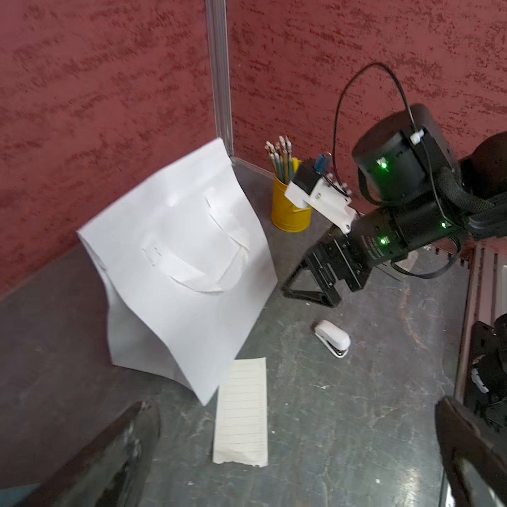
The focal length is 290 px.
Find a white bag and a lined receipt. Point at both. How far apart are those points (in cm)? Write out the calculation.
White bag: at (177, 247), depth: about 34.5 cm
Lined receipt: at (242, 439), depth: about 38.5 cm
Gap in the image plane: about 25.3 cm
Depth gap = 38.5 - 34.5 = 4.0 cm
Straight-line distance = sqrt(gap in the image plane^2 + depth gap^2) = sqrt(25.3^2 + 4.0^2) = 25.6 cm
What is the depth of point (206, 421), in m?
0.40
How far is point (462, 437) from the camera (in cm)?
8.0
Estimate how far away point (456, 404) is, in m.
0.09
